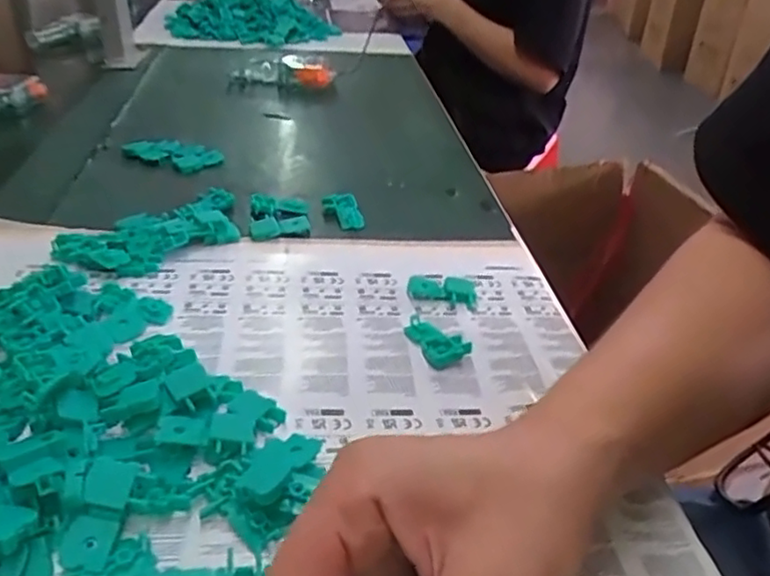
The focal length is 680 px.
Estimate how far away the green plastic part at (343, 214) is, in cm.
51.9
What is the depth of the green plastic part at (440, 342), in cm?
38.8
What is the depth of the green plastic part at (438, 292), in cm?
43.7
